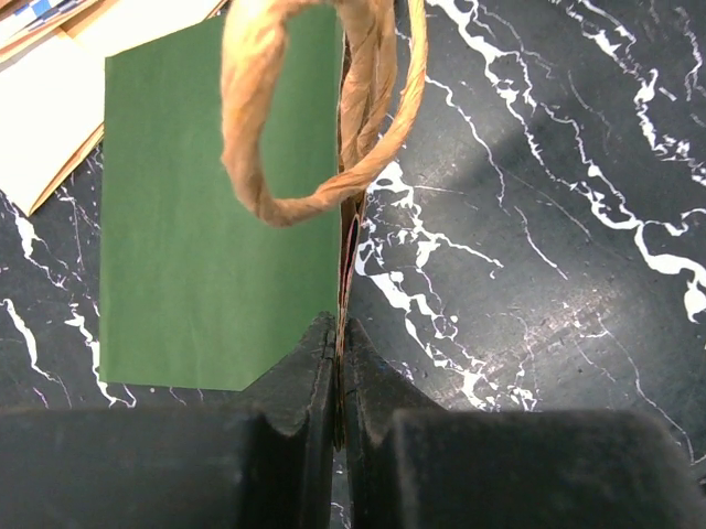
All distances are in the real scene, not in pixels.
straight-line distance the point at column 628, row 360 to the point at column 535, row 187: 4.6 in
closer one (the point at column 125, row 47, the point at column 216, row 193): the point at column 216, row 193
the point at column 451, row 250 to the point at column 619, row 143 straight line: 4.7 in
